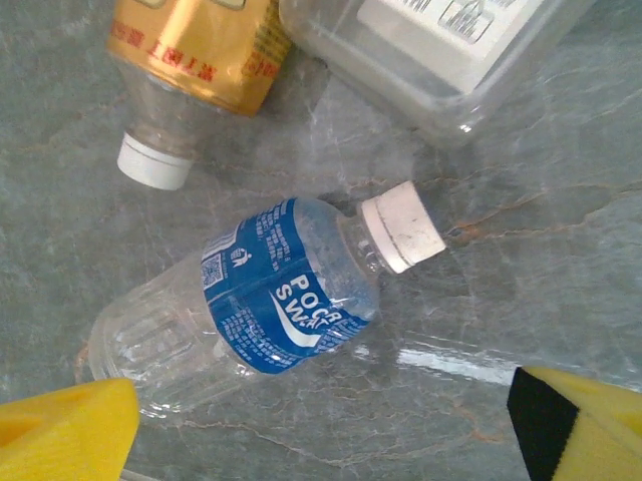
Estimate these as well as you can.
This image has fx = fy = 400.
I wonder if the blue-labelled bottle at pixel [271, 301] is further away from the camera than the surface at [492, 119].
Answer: No.
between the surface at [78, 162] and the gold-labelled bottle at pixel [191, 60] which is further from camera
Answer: The surface at [78, 162] is more distant.
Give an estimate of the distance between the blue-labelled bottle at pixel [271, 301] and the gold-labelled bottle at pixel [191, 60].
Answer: 9.0 cm or so.
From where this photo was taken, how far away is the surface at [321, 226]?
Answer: 14.6 cm from the camera.
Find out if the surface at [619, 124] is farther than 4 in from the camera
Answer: Yes.
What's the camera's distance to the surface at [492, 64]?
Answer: About 11.6 cm from the camera.
